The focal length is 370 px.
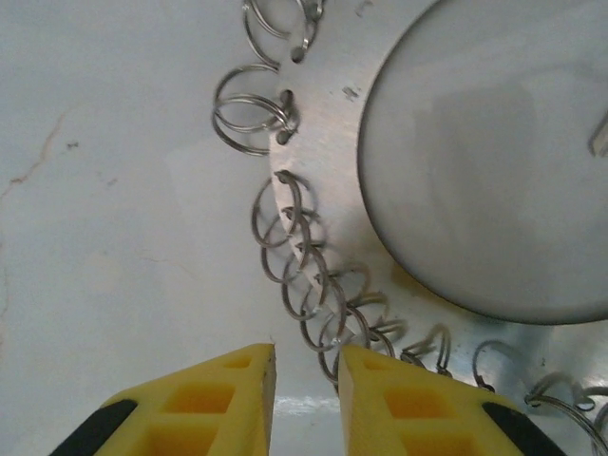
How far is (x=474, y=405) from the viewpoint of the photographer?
0.06 m

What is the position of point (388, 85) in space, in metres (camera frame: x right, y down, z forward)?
(0.024, -0.039, 0.102)

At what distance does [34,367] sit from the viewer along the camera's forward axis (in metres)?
0.20

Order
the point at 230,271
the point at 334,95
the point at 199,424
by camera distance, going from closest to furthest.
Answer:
1. the point at 199,424
2. the point at 334,95
3. the point at 230,271

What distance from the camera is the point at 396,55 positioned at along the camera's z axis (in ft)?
0.33

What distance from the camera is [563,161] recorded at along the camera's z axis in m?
0.09

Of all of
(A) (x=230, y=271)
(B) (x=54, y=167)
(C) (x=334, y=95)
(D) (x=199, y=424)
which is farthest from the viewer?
(B) (x=54, y=167)

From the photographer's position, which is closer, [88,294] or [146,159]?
[146,159]

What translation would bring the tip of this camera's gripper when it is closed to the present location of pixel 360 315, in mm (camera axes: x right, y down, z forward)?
(17, -6, 23)

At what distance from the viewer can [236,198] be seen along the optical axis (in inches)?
5.02

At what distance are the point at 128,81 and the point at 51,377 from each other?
0.16m

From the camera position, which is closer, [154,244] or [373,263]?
[373,263]

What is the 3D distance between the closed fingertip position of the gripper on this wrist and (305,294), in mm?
34

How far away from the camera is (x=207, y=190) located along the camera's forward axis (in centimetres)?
13.1

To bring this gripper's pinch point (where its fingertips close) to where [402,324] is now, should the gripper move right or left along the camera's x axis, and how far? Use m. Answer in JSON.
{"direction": "right", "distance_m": 0.030}

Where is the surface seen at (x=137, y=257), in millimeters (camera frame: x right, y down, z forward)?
(-67, 12, 151)

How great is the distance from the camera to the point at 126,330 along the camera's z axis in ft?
0.53

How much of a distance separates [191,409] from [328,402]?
7.3 centimetres

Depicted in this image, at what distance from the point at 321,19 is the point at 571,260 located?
93 millimetres

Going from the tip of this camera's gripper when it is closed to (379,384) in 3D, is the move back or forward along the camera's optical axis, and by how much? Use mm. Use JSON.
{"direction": "back", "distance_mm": 24}

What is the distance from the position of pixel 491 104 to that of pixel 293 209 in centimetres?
6.2

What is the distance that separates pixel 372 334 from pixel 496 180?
0.06 metres

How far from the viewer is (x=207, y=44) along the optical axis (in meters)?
0.12

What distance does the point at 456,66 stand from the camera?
95 mm

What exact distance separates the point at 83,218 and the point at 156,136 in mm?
55

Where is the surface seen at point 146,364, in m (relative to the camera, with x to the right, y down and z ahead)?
(-0.068, 0.060, 0.163)
